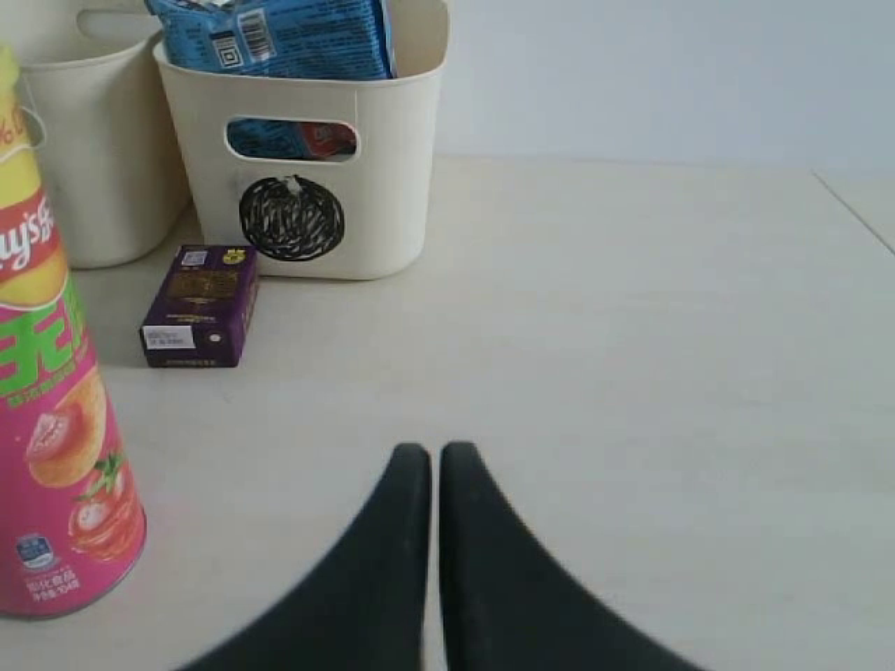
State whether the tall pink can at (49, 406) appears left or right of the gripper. left
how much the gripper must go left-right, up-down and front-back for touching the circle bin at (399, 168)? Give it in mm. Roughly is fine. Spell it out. left by twenty-four millimetres, up by three millimetres, forward by three hundred thirty millimetres
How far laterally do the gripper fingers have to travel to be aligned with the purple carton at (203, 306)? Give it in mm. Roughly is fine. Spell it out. left by one hundred thirty-five millimetres
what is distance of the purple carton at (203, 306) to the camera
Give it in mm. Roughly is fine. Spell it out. three hundred ninety-seven millimetres
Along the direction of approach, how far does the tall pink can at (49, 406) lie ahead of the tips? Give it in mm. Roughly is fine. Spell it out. ninety-nine millimetres
